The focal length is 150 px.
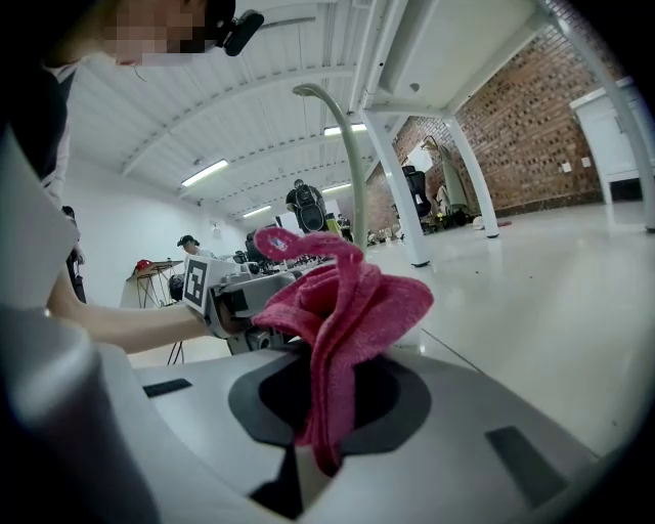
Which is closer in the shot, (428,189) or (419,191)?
(419,191)

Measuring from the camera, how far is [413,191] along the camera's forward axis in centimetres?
215.3

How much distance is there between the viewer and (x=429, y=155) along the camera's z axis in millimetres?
1939

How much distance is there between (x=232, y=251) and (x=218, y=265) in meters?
5.917

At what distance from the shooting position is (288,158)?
3628mm

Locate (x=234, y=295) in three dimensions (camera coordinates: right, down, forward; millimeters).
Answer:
(-100, 34, 144)

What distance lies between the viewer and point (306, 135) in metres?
2.995

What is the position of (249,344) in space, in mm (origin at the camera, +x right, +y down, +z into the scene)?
(-95, 95, 155)

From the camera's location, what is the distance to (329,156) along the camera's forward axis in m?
4.078

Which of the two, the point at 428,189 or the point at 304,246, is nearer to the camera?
the point at 304,246

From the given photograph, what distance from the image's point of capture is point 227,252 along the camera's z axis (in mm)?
4682

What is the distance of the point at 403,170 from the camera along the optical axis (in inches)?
83.34

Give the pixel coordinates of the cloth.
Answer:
(347, 307)

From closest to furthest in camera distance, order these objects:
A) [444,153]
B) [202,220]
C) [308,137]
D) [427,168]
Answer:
[444,153] < [427,168] < [308,137] < [202,220]

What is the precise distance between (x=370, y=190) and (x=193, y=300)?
626.5cm

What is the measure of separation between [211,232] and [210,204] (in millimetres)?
1066

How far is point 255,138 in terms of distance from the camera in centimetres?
257.9

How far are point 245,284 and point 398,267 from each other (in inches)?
24.66
